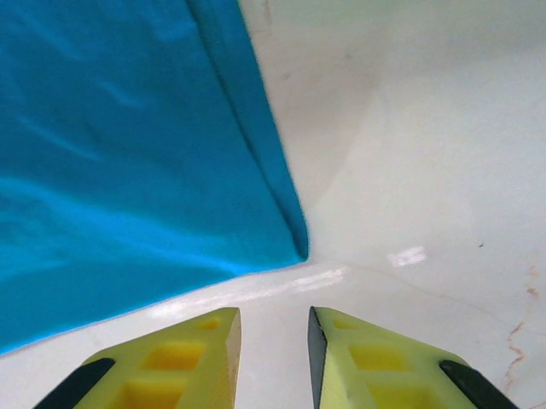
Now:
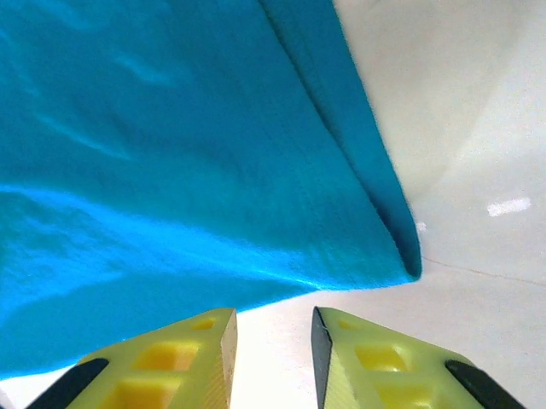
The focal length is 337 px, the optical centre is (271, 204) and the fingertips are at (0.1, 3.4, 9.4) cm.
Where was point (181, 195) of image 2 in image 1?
[134, 192]
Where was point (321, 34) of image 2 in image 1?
[251, 91]
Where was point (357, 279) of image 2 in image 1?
[265, 261]
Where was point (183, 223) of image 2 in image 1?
[133, 215]
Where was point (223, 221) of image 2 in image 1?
[166, 214]
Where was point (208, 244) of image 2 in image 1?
[152, 234]
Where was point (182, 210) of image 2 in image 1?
[133, 203]
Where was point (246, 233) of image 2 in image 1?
[184, 225]
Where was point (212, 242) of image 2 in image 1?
[156, 231]
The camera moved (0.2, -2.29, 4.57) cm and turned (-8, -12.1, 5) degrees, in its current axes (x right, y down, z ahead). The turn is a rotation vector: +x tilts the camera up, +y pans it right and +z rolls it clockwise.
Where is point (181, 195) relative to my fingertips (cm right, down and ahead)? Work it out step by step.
Same point in image 1: (134, 192)
Lens distortion: small
With the camera's turn undone = (134, 192) rotated by (8, 12.1, -5) degrees = (208, 155)
Parallax in y = 155 - 195 = -40 px
Pixels from centre = 155 - 204 = -49 px
Depth = (focal length × move down - pixels from centre × move ahead) / parallax = (337 × (-2.29) - (-49) × 4.57) / (-40) = (-771.73 - (-223.93)) / (-40) = -547.8 / (-40) = 13.7 cm
Right of the camera = (x - centre x) × depth / focal length = (181 - 271) × 13.7 / 337 = -3.7 cm
Down from the camera = (y - centre y) × depth / focal length = (195 - 204) × 13.7 / 337 = -0.4 cm
Offset = (right, down, depth) - fingertips = (-3.7, -0.4, 13.7) - (0.1, 3.4, 9.4) = (-3.8, -3.8, 4.3) cm
Between the fingers? no
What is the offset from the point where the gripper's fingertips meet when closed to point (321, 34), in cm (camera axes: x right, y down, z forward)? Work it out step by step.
Same point in image 1: (251, 91)
Lens distortion: small, but there's too little parallax to triangulate reliably
Estimated depth ≈ 10.4 cm
Right of the camera = (x - centre x) × depth / focal length = (321 - 271) × 10.4 / 337 = 1.5 cm
Down from the camera = (y - centre y) × depth / focal length = (34 - 204) × 10.4 / 337 = -5.2 cm
Offset = (right, down, depth) - fingertips = (1.5, -5.2, 10.4) - (0.1, 3.4, 9.4) = (1.4, -8.6, 1.0) cm
Between the fingers? no
